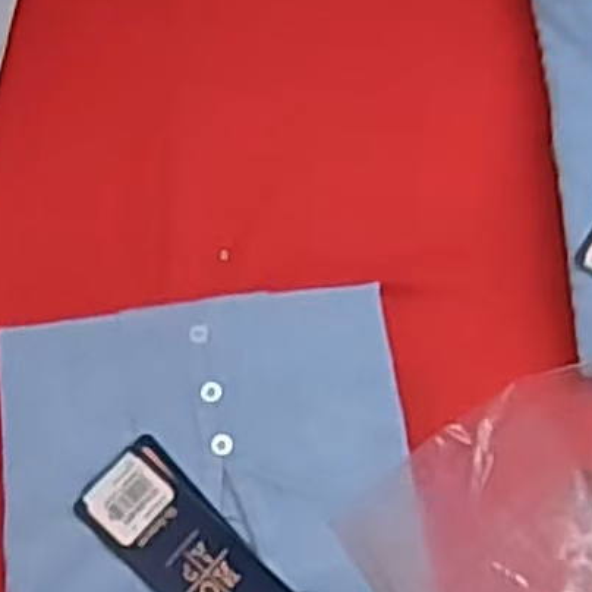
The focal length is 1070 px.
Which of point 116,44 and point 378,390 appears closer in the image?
point 378,390

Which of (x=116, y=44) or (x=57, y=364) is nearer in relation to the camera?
(x=57, y=364)

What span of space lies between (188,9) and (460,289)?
10.16 inches

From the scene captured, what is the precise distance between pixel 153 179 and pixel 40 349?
0.14 meters

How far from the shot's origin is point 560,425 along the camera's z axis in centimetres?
39.3

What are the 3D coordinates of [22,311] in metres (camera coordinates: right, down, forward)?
(-0.156, 0.009, 0.606)

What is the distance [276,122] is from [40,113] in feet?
0.49

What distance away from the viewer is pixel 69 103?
2.181 feet

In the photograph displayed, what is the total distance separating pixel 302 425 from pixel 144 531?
0.10m

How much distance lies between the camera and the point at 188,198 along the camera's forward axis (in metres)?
0.65

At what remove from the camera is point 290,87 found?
0.68m

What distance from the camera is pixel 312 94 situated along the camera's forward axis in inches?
26.64

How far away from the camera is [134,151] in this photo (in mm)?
654

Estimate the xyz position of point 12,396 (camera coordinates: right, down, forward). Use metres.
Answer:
(-0.147, 0.052, 0.551)

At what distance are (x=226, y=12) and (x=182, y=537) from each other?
345 millimetres

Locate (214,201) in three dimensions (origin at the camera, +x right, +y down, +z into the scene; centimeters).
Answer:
(-5.0, -5.8, 64.5)

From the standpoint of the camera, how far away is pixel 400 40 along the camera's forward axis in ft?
2.25

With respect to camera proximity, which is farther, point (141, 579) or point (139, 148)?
point (139, 148)

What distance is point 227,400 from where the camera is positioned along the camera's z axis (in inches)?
21.80

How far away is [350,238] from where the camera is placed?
25.29 inches

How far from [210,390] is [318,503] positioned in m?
0.08
